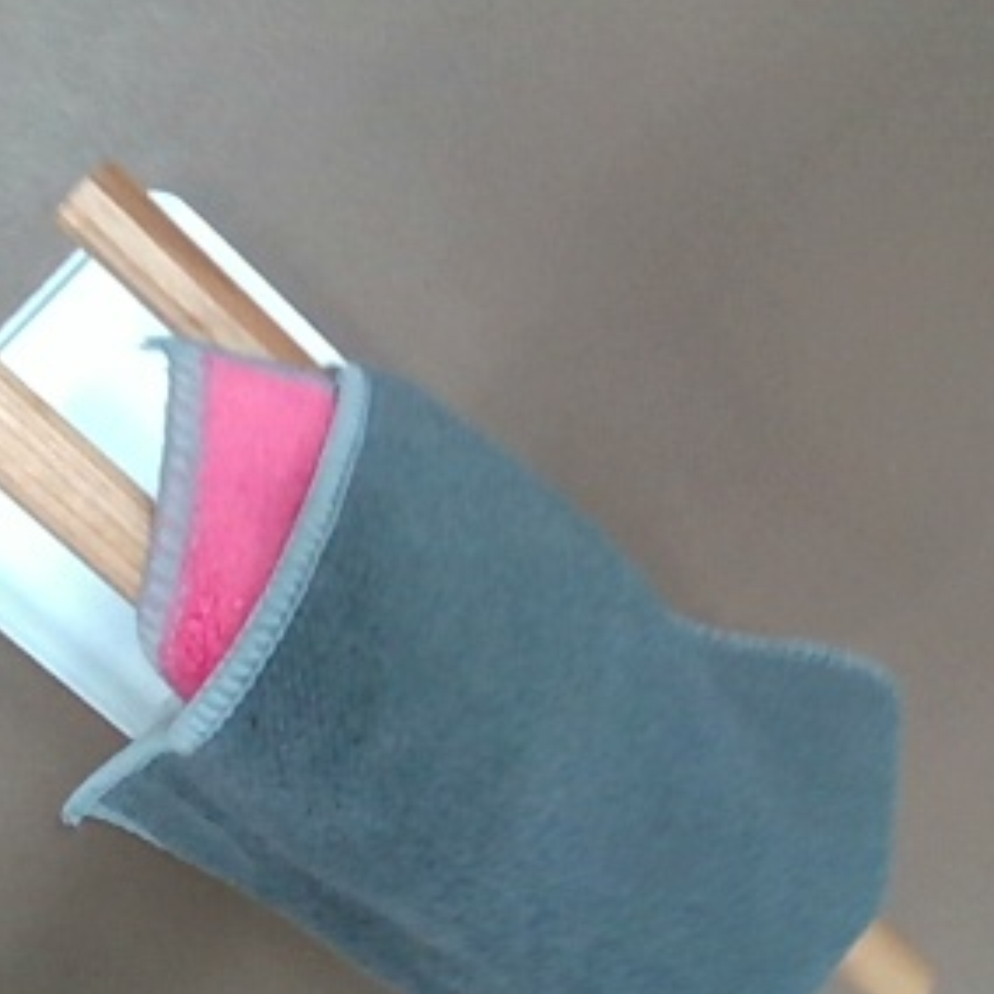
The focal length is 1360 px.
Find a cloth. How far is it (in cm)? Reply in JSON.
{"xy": [593, 820], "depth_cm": 24.0}
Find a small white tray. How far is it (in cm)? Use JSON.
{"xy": [71, 341], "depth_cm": 32.9}
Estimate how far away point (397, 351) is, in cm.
35.7
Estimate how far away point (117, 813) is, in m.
0.26
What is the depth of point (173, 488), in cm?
21.2
